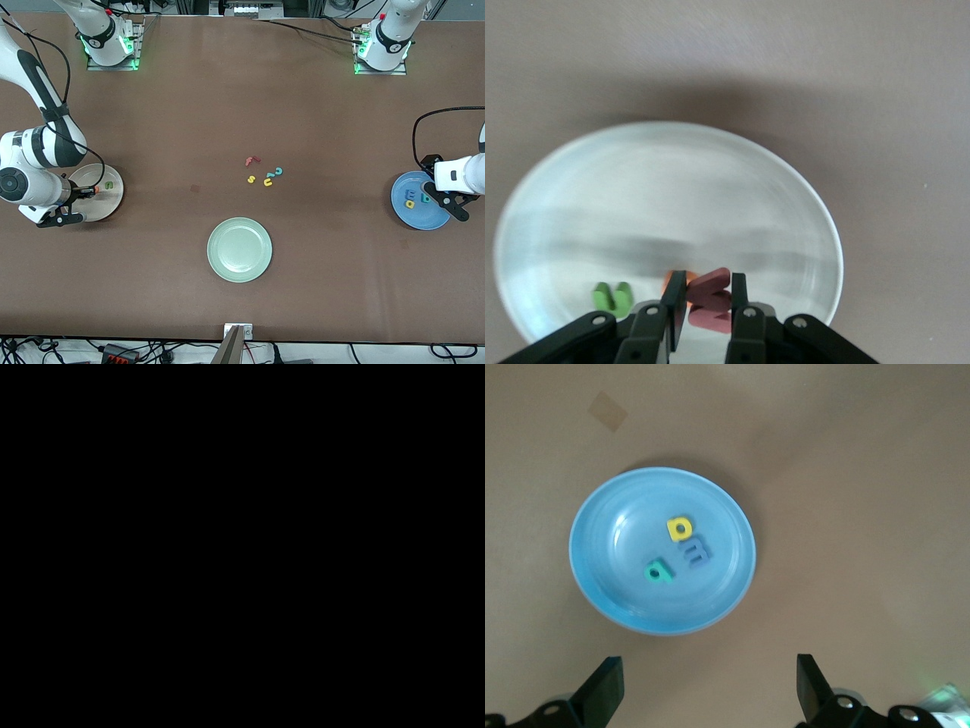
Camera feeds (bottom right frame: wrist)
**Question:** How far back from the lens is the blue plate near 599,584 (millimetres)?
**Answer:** Looks like 332 millimetres.

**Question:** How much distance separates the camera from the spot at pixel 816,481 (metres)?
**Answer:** It's roughly 0.330 metres from the lens.

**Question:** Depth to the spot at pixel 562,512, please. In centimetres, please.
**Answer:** Maybe 31.1 centimetres.

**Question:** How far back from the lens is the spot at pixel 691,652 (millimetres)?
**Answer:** The depth is 407 millimetres.

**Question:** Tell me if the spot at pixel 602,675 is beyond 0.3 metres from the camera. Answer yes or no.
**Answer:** no

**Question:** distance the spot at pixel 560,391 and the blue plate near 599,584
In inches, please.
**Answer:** 7.7 inches or so.

